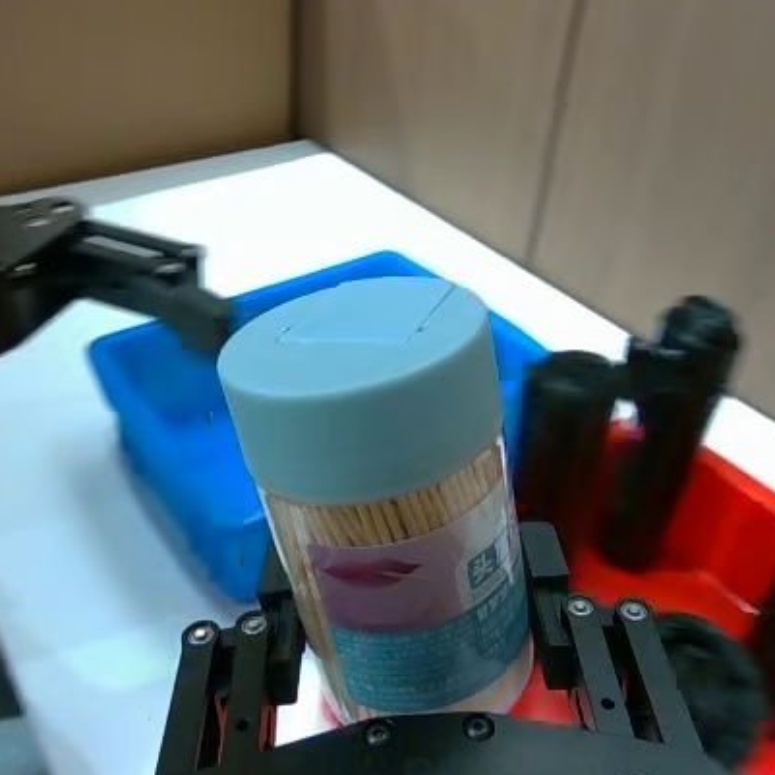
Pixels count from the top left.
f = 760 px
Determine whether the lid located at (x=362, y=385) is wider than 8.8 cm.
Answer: No
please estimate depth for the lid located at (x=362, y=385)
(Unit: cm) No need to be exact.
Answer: Roughly 11 cm
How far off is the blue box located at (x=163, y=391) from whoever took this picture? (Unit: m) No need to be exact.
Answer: Roughly 0.48 m
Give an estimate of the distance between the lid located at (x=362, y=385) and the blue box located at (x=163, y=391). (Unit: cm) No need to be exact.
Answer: Roughly 40 cm
